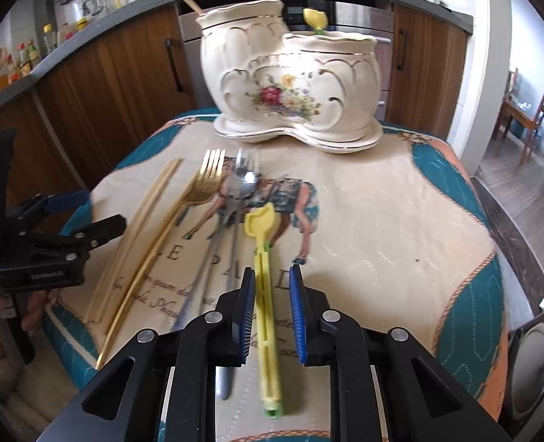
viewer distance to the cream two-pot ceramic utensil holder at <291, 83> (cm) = 16
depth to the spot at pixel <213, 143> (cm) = 25
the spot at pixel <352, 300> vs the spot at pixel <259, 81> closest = spot at pixel <352, 300>
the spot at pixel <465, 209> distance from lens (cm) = 15
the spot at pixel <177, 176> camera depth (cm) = 22
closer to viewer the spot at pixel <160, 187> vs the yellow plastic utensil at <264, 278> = yellow plastic utensil at <264, 278>
